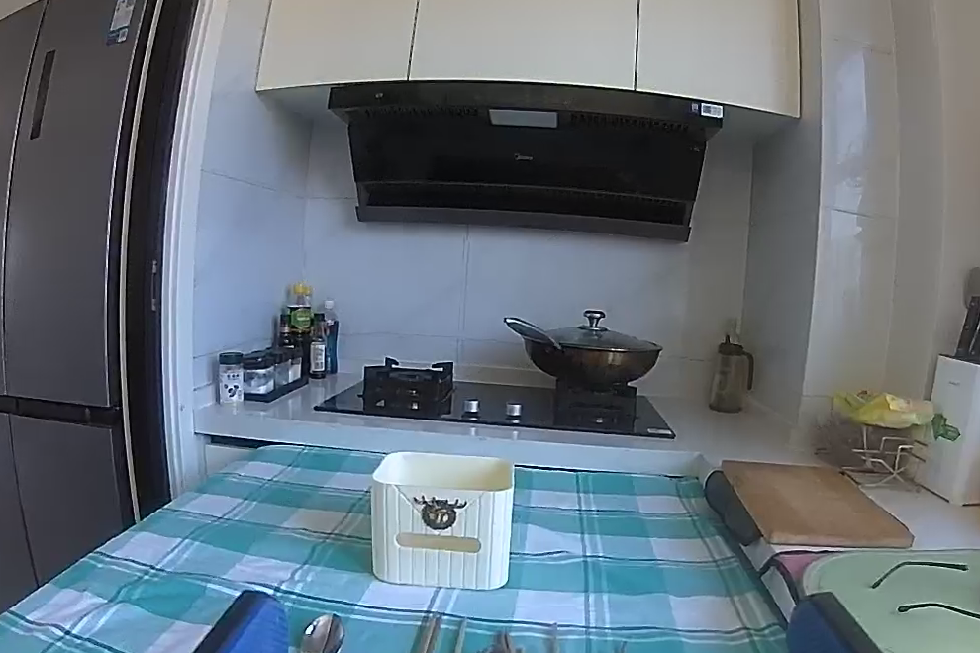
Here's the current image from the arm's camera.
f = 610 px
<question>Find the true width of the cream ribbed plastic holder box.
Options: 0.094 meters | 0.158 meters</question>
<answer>0.158 meters</answer>
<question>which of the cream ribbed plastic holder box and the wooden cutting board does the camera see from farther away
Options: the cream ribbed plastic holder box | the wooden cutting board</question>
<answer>the wooden cutting board</answer>
